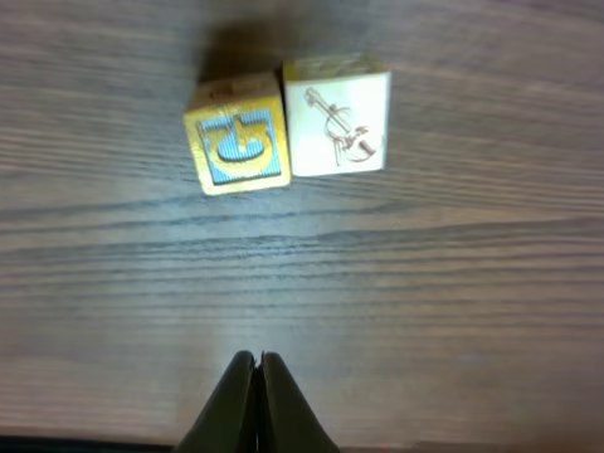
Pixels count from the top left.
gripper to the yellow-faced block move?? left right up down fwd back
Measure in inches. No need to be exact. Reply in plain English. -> The displacement from the fingertips to the yellow-faced block in the end-effector frame is 0 inches left, 2 inches up and 2 inches forward.
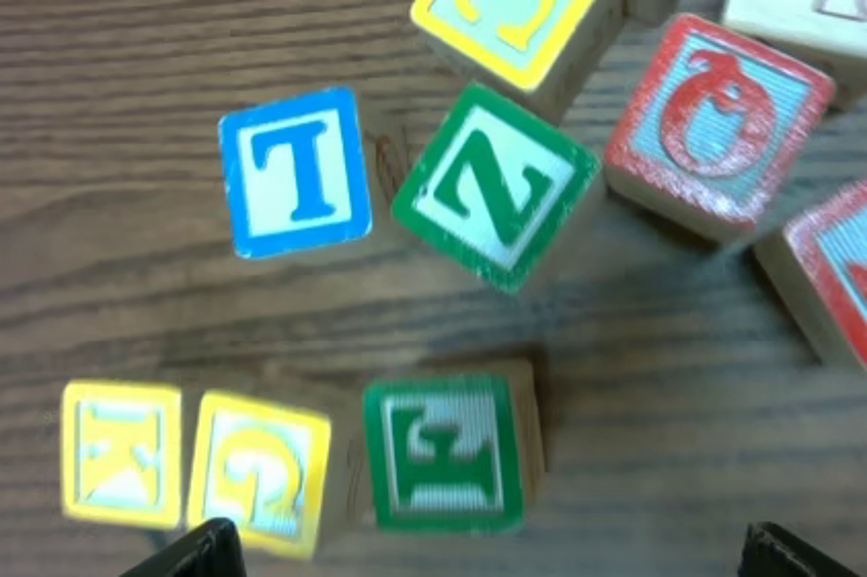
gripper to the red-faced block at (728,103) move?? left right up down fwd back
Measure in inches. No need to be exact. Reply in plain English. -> The displacement from the fingertips to the red-faced block at (728,103) in the end-effector frame is 2 inches right, 2 inches up and 2 inches forward.
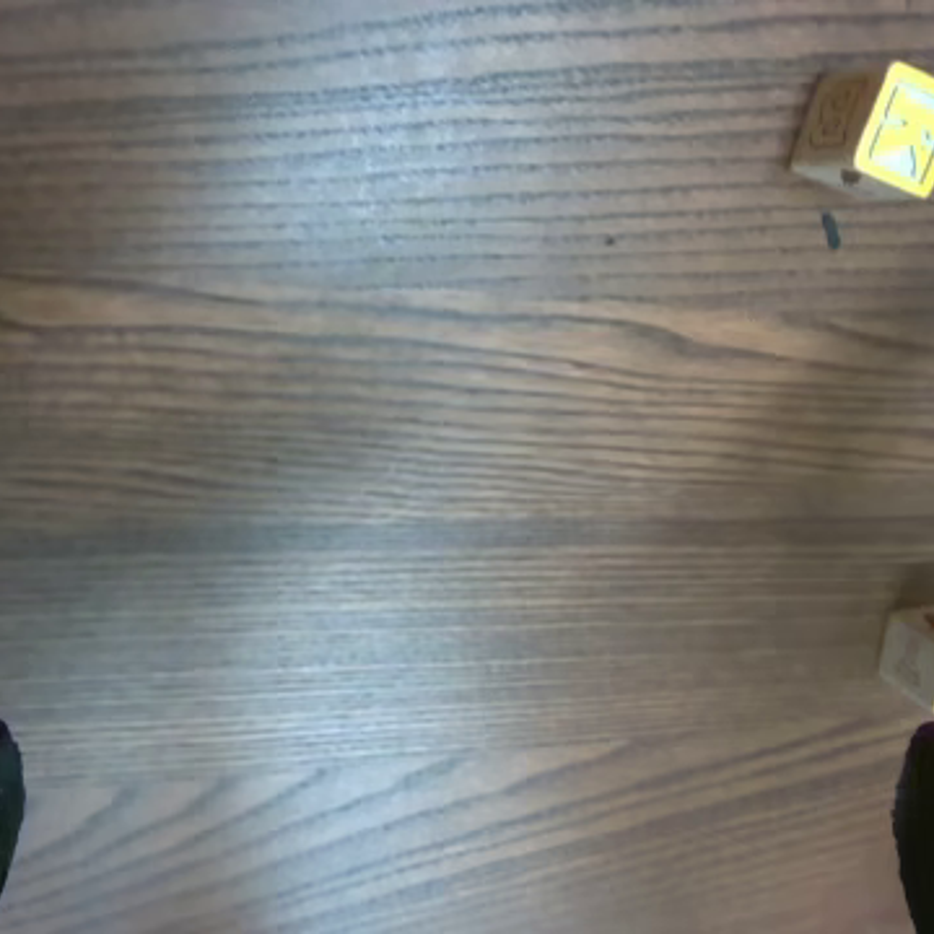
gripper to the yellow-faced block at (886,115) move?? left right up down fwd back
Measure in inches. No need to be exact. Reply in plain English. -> The displacement from the fingertips to the yellow-faced block at (886,115) in the end-effector frame is 5 inches right, 2 inches up and 7 inches forward.
